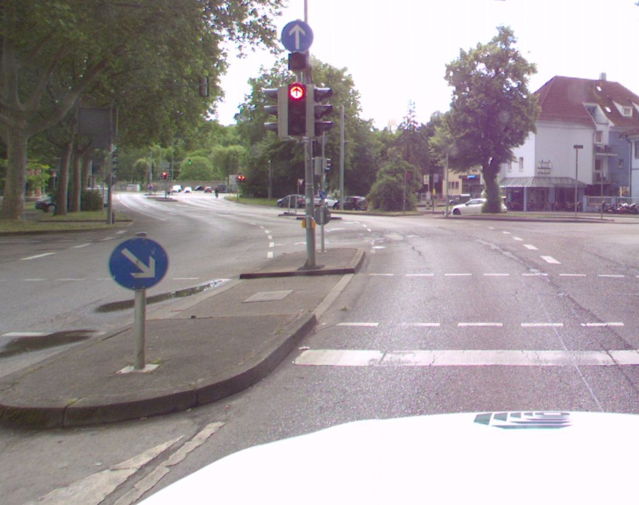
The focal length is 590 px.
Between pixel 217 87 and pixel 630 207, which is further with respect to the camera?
pixel 630 207

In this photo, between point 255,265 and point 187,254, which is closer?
point 255,265

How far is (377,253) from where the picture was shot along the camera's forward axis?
1503cm

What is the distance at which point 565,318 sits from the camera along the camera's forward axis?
662 cm

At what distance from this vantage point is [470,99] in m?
31.8

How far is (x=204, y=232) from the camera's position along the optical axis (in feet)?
84.1

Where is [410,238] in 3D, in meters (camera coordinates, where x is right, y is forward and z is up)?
(3.02, 19.72, 0.43)

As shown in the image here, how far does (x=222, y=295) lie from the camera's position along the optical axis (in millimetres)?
9936

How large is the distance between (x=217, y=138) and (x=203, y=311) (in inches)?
2037

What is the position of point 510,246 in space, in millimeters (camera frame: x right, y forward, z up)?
(5147, 15591, 84)

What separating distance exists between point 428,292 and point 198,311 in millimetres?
3018

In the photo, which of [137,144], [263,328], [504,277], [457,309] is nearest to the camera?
[263,328]

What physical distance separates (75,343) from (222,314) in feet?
4.99

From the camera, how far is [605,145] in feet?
177

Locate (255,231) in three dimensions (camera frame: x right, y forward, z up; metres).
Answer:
(-2.25, 25.45, 0.88)

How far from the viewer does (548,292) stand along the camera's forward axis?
8304mm

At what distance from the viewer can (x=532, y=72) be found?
32270 millimetres

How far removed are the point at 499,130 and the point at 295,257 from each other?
25.4 m

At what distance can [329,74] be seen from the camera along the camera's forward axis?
73.6 metres

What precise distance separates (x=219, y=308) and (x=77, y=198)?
40493 millimetres

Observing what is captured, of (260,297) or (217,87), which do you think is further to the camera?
(217,87)

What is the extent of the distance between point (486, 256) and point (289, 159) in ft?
215

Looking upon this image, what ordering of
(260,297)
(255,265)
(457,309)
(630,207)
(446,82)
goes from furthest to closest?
(630,207), (446,82), (255,265), (260,297), (457,309)
